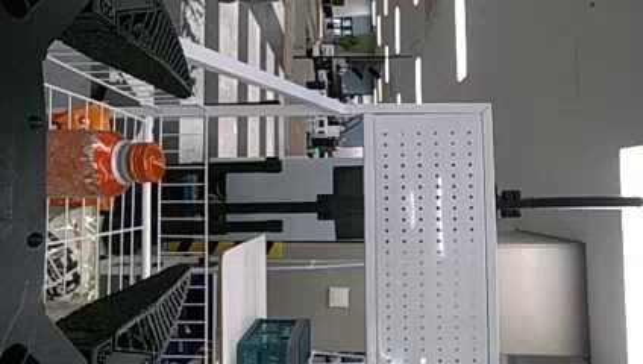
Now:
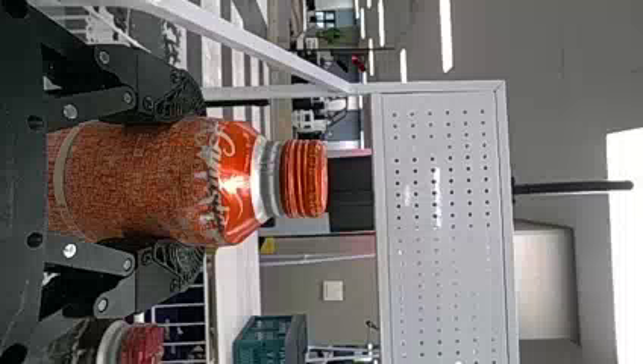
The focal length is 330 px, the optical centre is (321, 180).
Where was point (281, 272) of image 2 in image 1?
[287, 276]
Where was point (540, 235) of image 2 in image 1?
[551, 249]
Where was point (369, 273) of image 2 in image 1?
hidden
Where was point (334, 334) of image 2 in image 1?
[340, 340]
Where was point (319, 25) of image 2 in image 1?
[336, 31]
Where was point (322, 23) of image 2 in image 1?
[338, 30]
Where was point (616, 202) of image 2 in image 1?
[628, 218]
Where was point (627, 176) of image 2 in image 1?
[637, 193]
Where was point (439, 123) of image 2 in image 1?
[427, 143]
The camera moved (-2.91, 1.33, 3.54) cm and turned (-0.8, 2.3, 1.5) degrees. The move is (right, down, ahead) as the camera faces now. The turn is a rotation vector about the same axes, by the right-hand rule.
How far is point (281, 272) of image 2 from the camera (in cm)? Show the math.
Match in image 1: (287, 276)
Lens distortion: small
Corrected for the turn = (287, 276) rotated by (0.8, -2.3, -1.5) degrees = (276, 272)
Parallax in x = 276 - 281 = -5 px, too small to triangulate
Depth by eye ~ 210.5 cm
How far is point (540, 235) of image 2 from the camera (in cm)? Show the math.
Match in image 1: (551, 249)
Lens distortion: small
Corrected for the turn = (551, 249) rotated by (0.8, -2.3, -1.5) degrees = (533, 237)
Parallax in x = 533 - 540 = -7 px, too small to triangulate
Depth by eye ~ 204.6 cm
